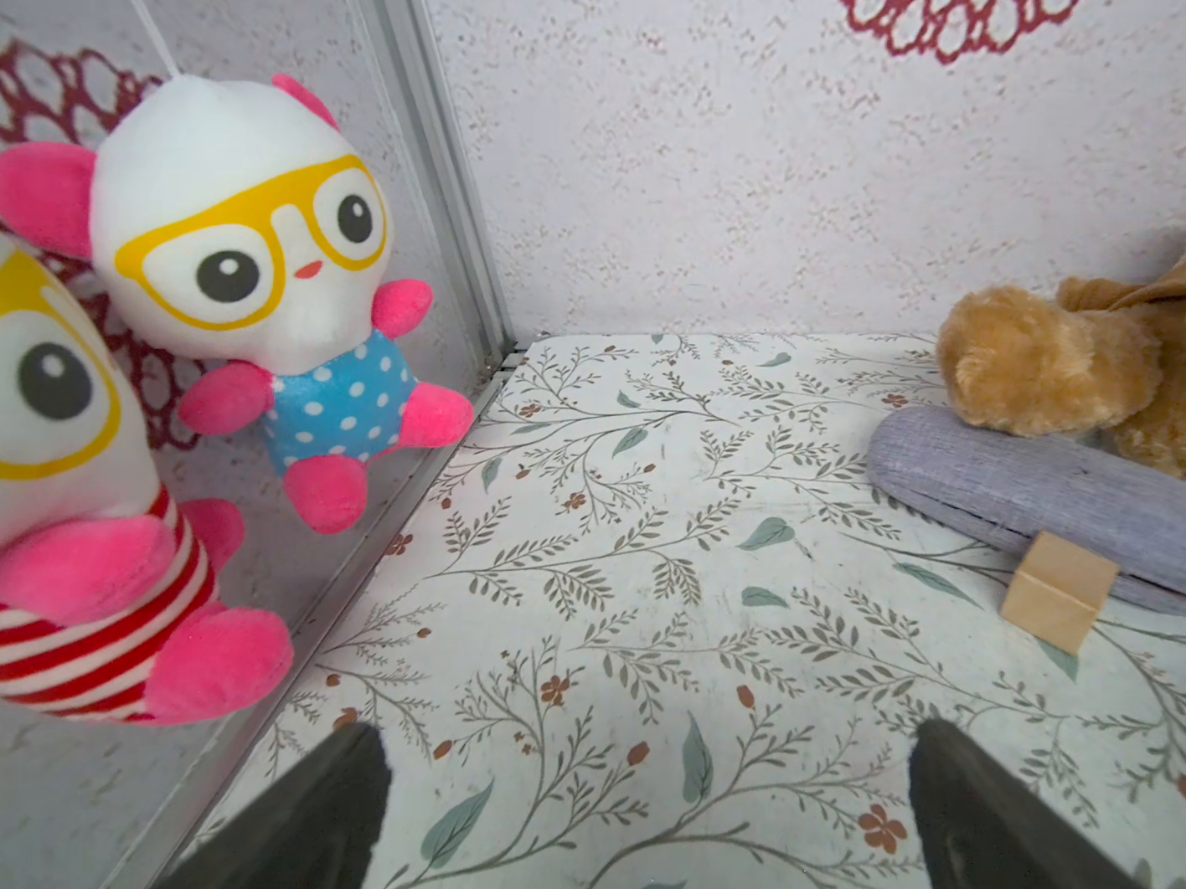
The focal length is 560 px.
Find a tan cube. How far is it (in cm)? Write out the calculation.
Position in the image: (1064, 579)
Edge pixels: (1035, 636), (1080, 547)
Span in pixels = √((1080 − 1035)² + (636 − 547)²) = 100 px
Real span ≈ 3.8 cm
Depth = focal length × real span / span in pixels = 560 × 3.8 / 100 = 21.3 cm
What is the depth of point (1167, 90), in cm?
33.6
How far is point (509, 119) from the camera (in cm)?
41.7
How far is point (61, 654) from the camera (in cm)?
17.0
